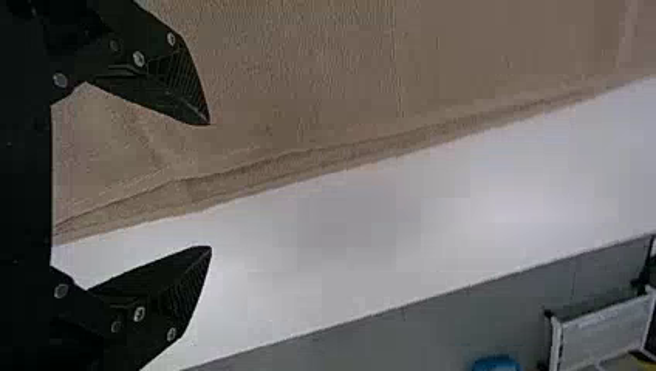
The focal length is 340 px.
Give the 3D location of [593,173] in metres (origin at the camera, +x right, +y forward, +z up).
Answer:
(0.277, 0.354, 0.011)

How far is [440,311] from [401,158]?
4.681ft

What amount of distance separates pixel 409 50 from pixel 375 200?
131 millimetres

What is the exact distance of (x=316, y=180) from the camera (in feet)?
0.946

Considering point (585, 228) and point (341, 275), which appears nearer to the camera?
point (341, 275)

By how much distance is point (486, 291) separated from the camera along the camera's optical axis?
153.4 centimetres

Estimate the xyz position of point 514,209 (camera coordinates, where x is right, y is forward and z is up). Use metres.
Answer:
(0.189, 0.348, -0.026)

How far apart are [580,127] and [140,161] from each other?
15.74 inches

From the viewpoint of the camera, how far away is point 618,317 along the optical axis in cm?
168.8

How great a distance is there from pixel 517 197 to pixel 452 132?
120 mm

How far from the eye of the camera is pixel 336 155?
0.902ft

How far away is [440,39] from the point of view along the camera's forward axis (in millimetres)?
250

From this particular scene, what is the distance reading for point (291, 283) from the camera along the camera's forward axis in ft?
1.061

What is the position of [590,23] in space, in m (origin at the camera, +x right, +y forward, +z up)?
(0.209, 0.270, 0.130)

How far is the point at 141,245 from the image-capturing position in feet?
0.911

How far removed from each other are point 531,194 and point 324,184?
22.0 cm

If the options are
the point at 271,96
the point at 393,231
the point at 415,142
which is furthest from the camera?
the point at 393,231

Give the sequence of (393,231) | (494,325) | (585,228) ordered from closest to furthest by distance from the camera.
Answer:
(393,231) < (585,228) < (494,325)

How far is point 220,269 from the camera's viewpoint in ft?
0.988

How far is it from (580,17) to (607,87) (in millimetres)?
73

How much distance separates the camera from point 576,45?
274 mm

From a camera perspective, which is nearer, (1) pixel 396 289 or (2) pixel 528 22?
(2) pixel 528 22
